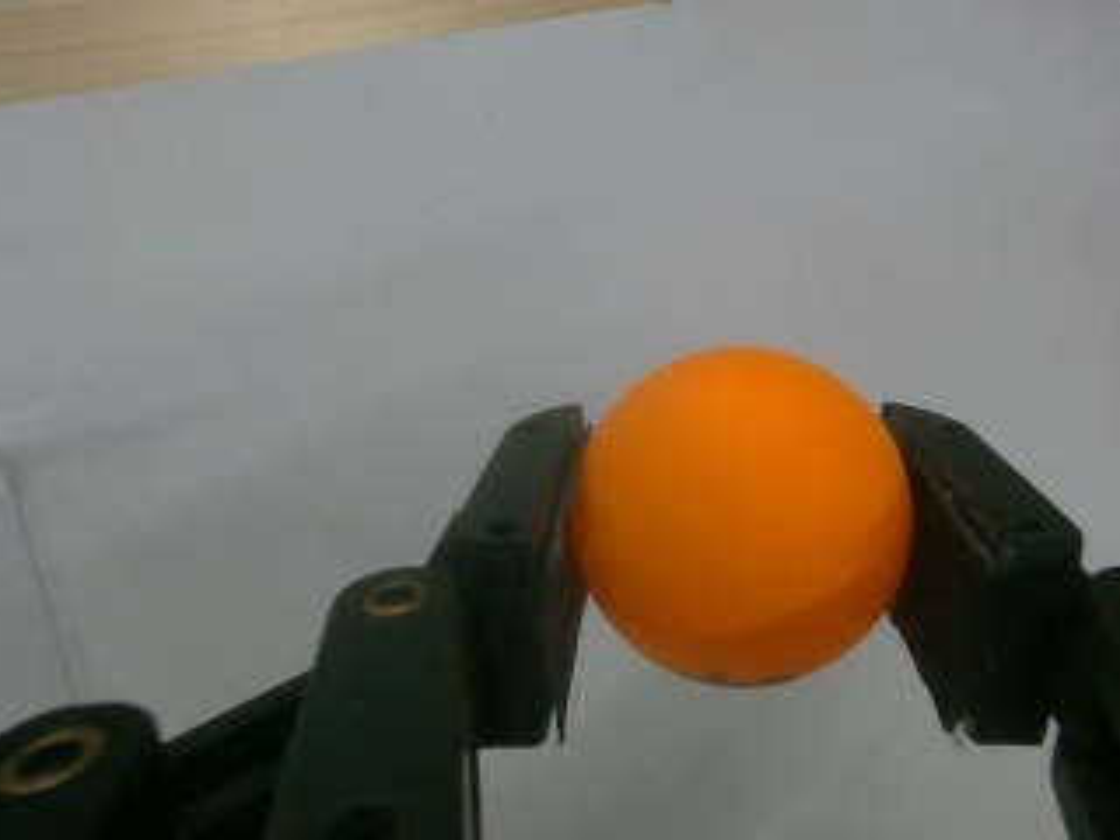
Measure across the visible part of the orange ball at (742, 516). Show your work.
Actual size ≈ 3.4 cm
Endpoints: (622, 396), (862, 636)
Size in pixels = sqrt((862 - 622)^2 + (636 - 396)^2) = 339 px
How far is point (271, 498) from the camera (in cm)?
18.1
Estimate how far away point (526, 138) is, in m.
0.268
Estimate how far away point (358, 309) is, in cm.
21.5
